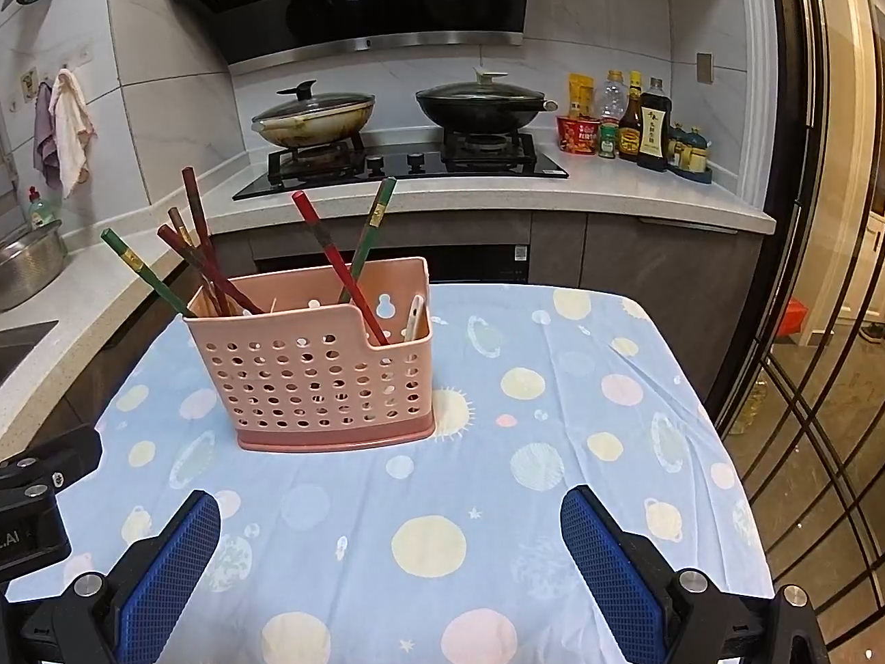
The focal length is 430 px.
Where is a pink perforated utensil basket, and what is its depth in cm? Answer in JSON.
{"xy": [300, 375], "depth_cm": 31.7}
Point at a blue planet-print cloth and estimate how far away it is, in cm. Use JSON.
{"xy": [390, 630], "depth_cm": 24.4}
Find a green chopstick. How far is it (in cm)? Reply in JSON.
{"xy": [125, 255], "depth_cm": 23.5}
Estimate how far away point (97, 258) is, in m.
0.74
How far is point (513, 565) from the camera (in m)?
0.27
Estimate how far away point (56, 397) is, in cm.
42.7
